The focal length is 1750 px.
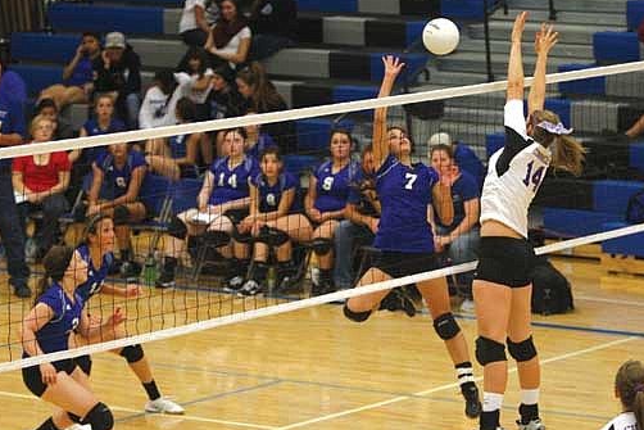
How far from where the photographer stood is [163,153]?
60.0 feet

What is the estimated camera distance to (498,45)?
1962 cm

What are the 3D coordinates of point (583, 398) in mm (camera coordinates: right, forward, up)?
(1798, 12043, -1263)

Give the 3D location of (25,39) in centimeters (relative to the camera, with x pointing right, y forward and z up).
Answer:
(-383, 2274, 227)

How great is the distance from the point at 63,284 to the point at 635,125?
8.31 meters

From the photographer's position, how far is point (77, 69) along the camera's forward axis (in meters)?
21.4

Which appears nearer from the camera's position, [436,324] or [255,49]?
[436,324]

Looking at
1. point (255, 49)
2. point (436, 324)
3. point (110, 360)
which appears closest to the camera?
point (436, 324)

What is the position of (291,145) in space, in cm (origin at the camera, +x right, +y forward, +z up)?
(-32, 1875, 74)

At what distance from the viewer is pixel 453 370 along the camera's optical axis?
13.1m

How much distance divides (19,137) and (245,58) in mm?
4341

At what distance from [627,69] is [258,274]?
576 cm

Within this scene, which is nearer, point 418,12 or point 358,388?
point 358,388

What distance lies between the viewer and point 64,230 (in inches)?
704

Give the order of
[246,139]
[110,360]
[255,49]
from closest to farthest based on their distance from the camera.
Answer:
[110,360], [246,139], [255,49]

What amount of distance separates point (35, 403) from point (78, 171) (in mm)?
6023

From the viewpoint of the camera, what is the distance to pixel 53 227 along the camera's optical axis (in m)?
17.6

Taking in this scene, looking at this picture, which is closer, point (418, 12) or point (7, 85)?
point (7, 85)

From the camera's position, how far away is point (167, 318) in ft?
48.4

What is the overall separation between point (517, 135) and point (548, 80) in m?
0.78

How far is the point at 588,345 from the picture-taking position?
13.8m

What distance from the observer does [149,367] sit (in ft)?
41.3

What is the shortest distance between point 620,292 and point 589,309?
0.95m
